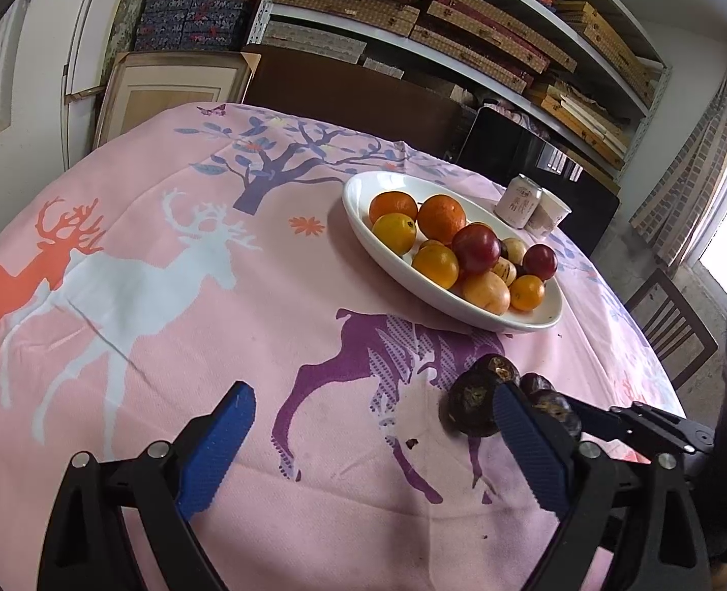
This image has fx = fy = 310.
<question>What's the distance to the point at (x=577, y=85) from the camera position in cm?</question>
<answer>108.0 centimeters</answer>
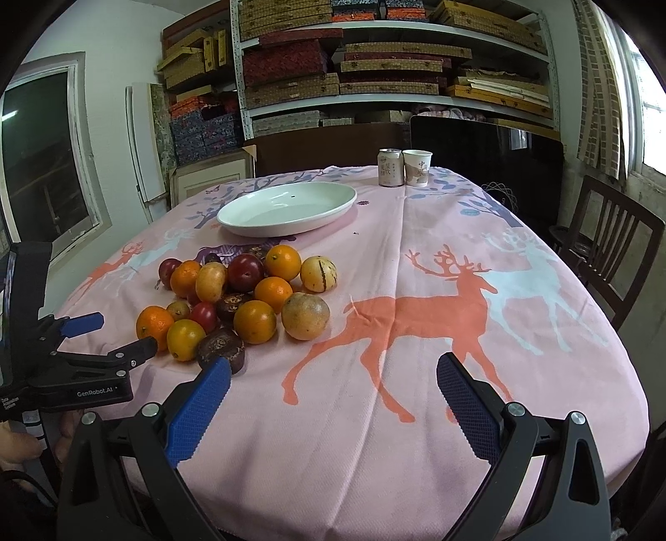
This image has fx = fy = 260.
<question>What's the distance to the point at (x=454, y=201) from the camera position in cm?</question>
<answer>42.5 centimeters</answer>
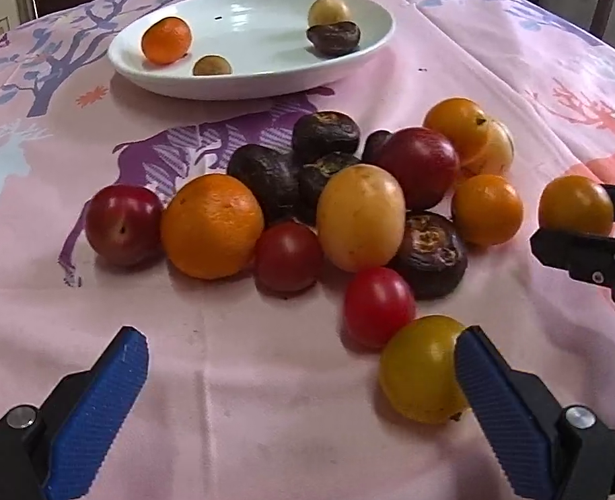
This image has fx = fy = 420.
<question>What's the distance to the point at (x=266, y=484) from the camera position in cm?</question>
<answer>12.8 centimeters</answer>
